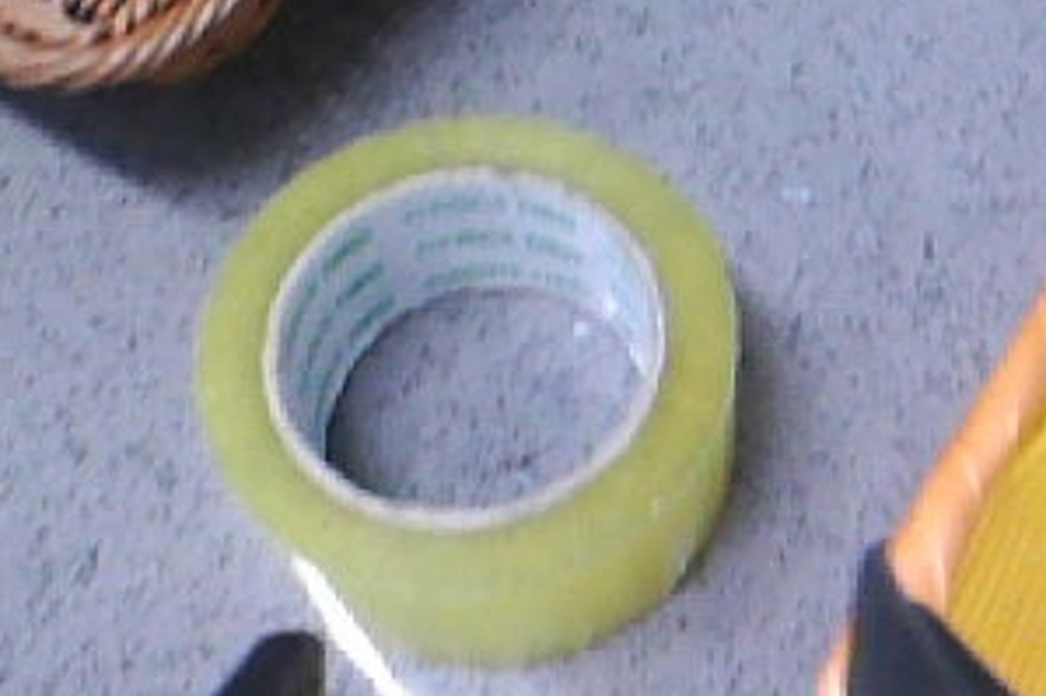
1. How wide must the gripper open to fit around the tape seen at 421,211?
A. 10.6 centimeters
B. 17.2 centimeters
A.
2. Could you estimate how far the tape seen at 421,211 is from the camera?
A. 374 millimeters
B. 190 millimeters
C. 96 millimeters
A.
